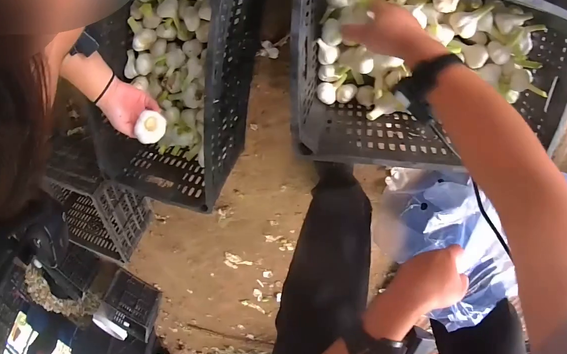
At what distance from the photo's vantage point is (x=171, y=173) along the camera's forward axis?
2.179 feet

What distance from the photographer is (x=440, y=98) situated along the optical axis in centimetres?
28.7

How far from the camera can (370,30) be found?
345 mm

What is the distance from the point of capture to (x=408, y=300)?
0.300 m

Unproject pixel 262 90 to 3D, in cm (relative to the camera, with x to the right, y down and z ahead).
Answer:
(-5.3, -19.2, 67.2)

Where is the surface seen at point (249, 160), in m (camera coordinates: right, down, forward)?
(-0.089, -0.043, 0.806)

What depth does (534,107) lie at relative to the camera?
410mm

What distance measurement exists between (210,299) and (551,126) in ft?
4.725

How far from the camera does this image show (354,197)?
0.621m

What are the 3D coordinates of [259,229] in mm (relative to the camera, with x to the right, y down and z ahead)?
(-78, 164, 973)

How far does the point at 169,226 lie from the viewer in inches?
42.17

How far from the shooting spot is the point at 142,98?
49.0 centimetres

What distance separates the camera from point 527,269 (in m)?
0.174
